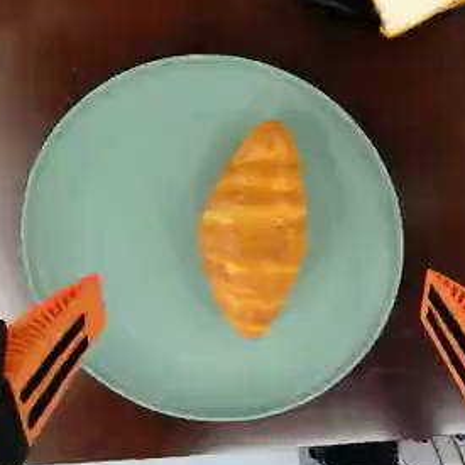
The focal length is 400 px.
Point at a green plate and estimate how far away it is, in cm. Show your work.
Position in the image: (125, 345)
Edges: (102, 83), (326, 390)
Span in the image = sqrt((326 - 102)^2 + (390 - 83)^2) = 380 px
Physical span: about 25.9 cm
Depth = focal length * physical span / span in the image = 400 * 25.9 / 380 = 27.3 cm
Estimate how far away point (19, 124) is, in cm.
27.7
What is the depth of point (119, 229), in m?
0.280
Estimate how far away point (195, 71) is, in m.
0.249
